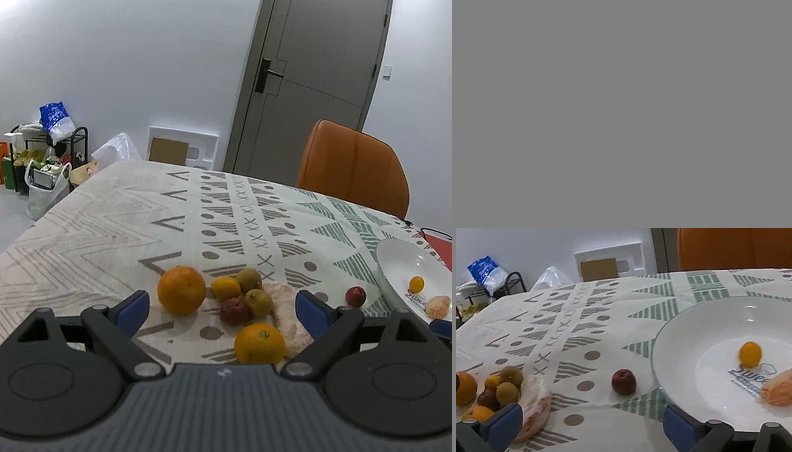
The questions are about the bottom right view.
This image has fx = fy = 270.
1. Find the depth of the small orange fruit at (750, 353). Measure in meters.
0.223 m
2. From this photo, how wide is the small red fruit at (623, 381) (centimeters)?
2.4 cm
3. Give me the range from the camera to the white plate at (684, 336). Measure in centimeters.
26.8 cm
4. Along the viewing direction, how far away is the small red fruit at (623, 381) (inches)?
9.8 in
